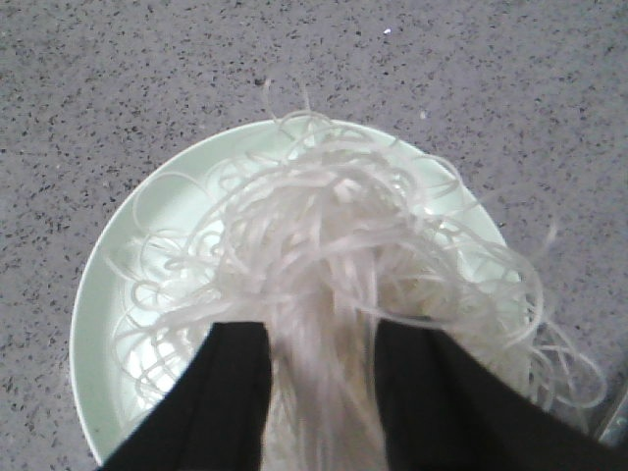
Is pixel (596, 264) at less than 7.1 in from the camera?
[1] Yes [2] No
2
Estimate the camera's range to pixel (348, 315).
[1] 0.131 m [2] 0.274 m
1
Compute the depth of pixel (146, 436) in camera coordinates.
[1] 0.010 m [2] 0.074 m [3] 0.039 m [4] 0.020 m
2
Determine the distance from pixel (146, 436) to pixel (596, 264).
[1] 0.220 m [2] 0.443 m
1
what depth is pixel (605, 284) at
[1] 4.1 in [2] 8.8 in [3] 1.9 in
2
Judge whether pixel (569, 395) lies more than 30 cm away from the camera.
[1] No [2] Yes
1
